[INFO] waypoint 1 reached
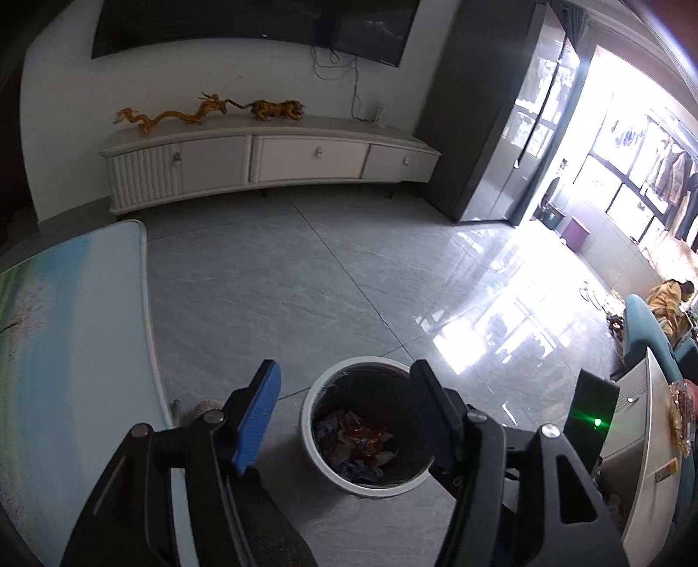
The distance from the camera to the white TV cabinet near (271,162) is 40.9 inches.
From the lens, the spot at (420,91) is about 54.5 inches away.
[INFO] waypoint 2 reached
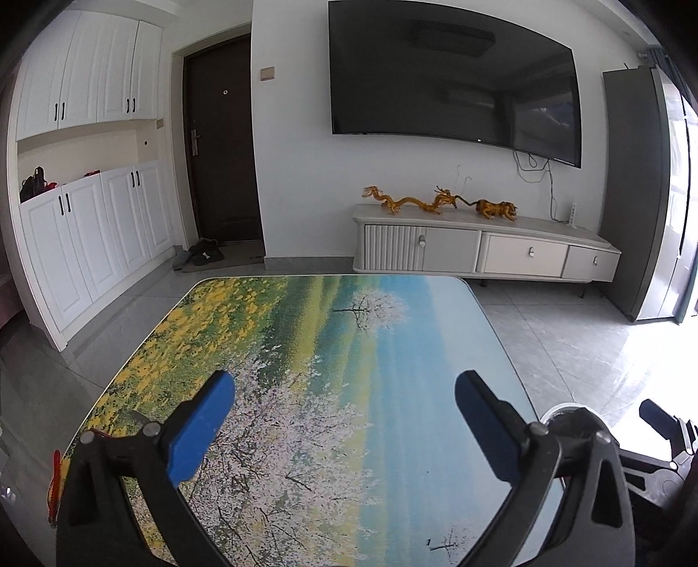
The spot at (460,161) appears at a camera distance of 49.3 inches.
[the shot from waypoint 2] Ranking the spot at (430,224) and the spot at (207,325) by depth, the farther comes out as the spot at (430,224).
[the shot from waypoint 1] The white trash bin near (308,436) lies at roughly 13.6 inches from the camera.
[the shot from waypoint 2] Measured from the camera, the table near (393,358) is 13.2 inches away.
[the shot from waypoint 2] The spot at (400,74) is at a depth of 39.7 inches.
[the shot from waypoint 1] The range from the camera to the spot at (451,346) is 35.2 inches.
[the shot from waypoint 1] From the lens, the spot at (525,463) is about 2.4 inches away.
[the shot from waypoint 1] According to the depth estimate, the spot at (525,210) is 76.0 inches from the camera.
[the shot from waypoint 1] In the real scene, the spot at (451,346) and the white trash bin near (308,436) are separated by 27.5 inches, point to point.
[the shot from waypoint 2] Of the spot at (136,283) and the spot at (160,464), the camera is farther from the spot at (136,283).
